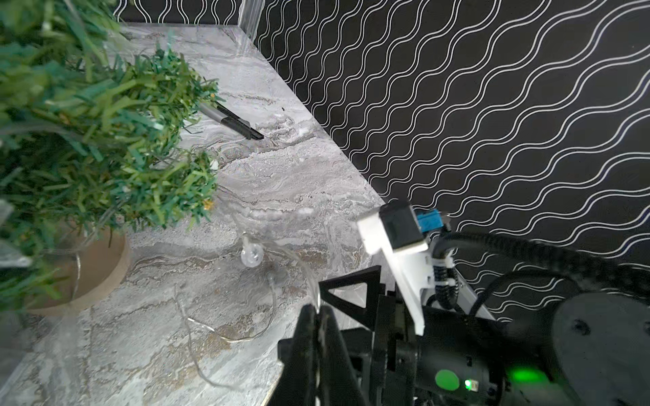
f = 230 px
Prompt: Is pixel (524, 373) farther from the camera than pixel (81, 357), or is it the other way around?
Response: pixel (81, 357)

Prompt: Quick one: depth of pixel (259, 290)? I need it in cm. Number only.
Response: 32.3

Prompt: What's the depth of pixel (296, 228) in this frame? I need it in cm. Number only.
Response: 40.1

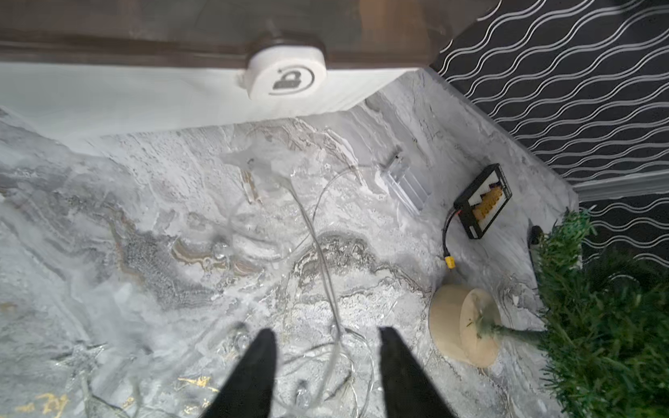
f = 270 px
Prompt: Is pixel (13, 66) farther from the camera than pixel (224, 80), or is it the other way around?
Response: pixel (224, 80)

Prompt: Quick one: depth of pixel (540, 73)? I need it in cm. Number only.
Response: 47.3

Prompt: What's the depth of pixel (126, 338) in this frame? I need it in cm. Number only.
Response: 22.4

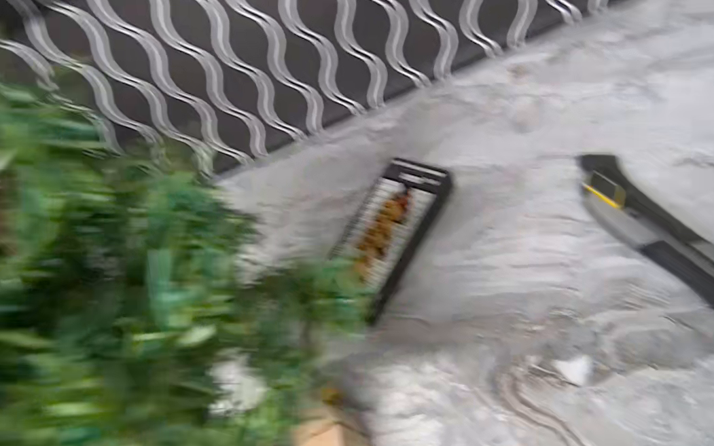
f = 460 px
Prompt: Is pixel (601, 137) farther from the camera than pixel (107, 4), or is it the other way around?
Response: pixel (107, 4)

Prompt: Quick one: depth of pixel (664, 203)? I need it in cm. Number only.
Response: 31.8

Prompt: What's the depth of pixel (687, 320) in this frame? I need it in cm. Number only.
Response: 26.9

